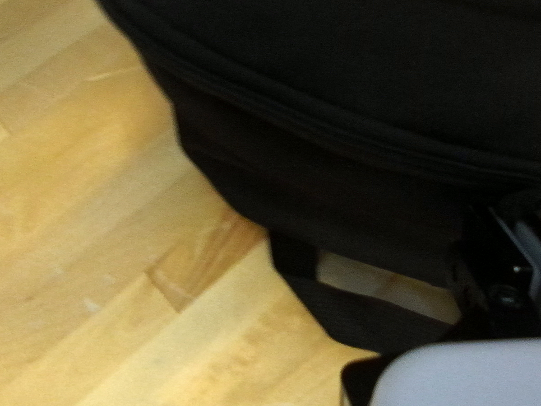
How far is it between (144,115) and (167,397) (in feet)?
0.492

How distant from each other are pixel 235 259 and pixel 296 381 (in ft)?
0.214

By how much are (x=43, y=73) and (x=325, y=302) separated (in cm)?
21.0

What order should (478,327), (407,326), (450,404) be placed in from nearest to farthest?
(450,404), (478,327), (407,326)

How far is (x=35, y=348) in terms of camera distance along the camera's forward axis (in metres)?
0.231

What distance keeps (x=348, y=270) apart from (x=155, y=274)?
9.6cm

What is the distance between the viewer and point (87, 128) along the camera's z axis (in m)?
0.272

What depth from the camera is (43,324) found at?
0.235 meters

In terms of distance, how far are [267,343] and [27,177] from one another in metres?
0.157

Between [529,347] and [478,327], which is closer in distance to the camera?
[529,347]

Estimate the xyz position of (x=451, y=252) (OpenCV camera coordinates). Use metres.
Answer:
(0.056, 0.015, 0.143)

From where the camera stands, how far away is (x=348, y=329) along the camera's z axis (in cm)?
21.6

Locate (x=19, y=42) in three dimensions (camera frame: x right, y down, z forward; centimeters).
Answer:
(-15.0, -9.6, 29.7)

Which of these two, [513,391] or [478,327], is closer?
[513,391]

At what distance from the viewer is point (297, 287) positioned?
0.227m

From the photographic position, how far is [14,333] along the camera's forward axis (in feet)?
0.770

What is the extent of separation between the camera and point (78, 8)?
30.3 cm

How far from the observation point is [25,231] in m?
0.253

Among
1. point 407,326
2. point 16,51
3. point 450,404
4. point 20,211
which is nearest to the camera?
point 450,404

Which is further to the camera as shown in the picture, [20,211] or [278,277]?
[20,211]

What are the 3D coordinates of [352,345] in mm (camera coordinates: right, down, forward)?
(38, 66, 215)

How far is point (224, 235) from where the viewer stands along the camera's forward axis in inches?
9.57

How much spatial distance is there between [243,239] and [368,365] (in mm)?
145
